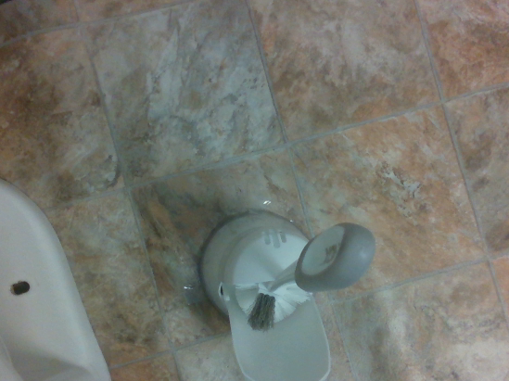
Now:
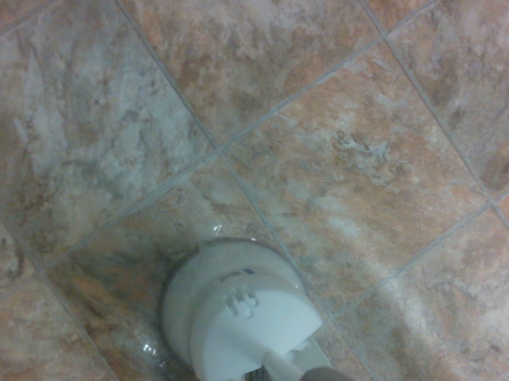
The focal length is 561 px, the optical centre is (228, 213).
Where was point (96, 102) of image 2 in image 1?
[210, 80]
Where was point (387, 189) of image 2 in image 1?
[407, 219]
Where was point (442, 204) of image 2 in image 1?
[448, 245]
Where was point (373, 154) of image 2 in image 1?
[405, 188]
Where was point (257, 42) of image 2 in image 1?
[343, 74]
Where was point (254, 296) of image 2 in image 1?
[284, 236]
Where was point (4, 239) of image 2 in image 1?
[110, 156]
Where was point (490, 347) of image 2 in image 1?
[451, 372]
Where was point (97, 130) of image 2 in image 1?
[204, 100]
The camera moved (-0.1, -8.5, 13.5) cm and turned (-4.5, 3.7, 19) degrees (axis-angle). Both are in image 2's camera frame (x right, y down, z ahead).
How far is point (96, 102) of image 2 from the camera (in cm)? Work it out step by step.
Match in image 1: (210, 80)
Lens distortion: small
Corrected for the turn = (210, 80) rotated by (4.5, -3.7, -19) degrees = (122, 52)
Disparity in y = 52 - 102 = -50 px
Pixels from centre = 52 - 213 = -161 px
Depth = (focal length * move down - pixels from centre * move ahead) / disparity = (561 * (-8.5) - (-161) * 13.5) / (-50) = (-4768.5 - (-2173.5)) / (-50) = -2595 / (-50) = 51.9 cm
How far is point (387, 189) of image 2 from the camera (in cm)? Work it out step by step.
Match in image 1: (407, 219)
Lens distortion: small
Corrected for the turn = (407, 219) rotated by (4.5, -3.7, -19) degrees = (355, 124)
Disparity in y = 124 - 189 = -65 px
Pixels from centre = 124 - 213 = -89 px
Depth = (focal length * move down - pixels from centre * move ahead) / disparity = (561 * (-8.5) - (-89) * 13.5) / (-65) = (-4768.5 - (-1201.5)) / (-65) = -3567 / (-65) = 54.9 cm
